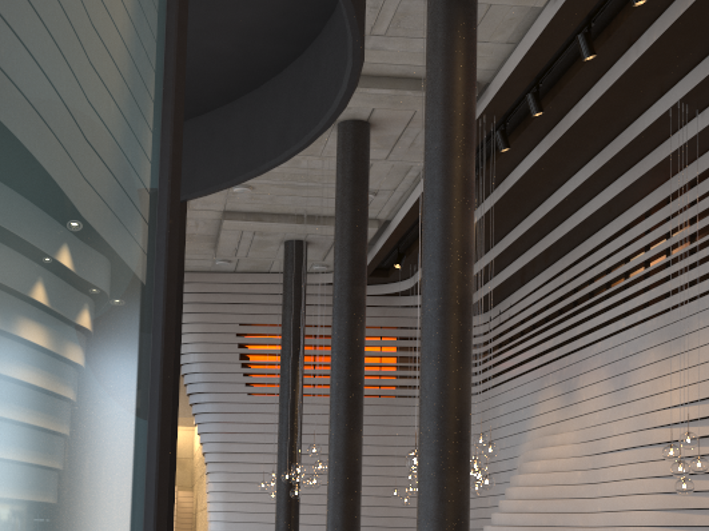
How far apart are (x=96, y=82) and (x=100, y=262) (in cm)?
26

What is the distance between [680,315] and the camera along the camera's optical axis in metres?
12.9

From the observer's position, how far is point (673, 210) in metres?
13.6

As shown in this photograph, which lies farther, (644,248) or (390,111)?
(644,248)

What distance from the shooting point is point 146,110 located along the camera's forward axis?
180 cm

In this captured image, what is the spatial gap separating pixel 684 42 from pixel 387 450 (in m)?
11.4

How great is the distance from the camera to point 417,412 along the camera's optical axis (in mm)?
20964

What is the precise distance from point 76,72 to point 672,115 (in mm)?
11142

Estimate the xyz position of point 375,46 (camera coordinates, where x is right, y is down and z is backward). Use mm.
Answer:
(185, -2118, -11953)

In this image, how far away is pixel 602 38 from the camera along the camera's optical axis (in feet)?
37.8

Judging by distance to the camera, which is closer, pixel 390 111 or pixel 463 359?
pixel 463 359

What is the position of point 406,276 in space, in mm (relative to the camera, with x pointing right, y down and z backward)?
(889, 215, -20824)

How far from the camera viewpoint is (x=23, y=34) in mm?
1646

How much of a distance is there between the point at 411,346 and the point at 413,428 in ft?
4.94

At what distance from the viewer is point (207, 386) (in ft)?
69.8

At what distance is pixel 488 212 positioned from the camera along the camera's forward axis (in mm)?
16250

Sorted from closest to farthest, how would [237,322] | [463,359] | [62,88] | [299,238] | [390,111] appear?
[62,88]
[463,359]
[390,111]
[299,238]
[237,322]

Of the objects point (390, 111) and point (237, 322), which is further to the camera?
point (237, 322)

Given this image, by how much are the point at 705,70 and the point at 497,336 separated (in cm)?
948

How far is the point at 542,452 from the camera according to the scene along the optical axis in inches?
638

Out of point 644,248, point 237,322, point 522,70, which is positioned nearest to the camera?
point 522,70

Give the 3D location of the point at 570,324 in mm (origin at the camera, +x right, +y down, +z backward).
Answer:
(2875, 820, -16227)

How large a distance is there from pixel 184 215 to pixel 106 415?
8.20 feet
